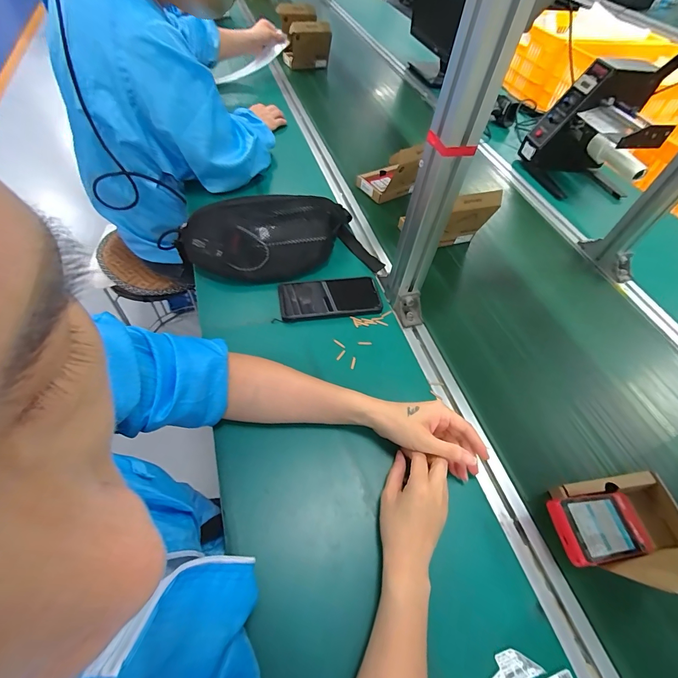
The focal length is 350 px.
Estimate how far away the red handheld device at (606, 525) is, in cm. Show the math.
Edge pixels: (558, 536), (638, 517)
True size across the view ≈ 9.1 cm
Size in pixels = √((638 - 558)² + (536 - 517)²) = 82 px
Distance = focal length × true size / size in pixels = 350 × 9.1 / 82 = 38.8 cm
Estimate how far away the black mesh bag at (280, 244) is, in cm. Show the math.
Edge pixels: (177, 246), (351, 232)
True size across the view ≈ 29.3 cm
Size in pixels = √((351 - 177)² + (246 - 232)²) = 175 px
Distance = focal length × true size / size in pixels = 350 × 29.3 / 175 = 58.6 cm
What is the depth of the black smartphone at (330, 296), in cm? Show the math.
Edge pixels: (279, 304), (379, 294)
True size across the view ≈ 16.4 cm
Size in pixels = √((379 - 279)² + (304 - 294)²) = 100 px
Distance = focal length × true size / size in pixels = 350 × 16.4 / 100 = 57.4 cm
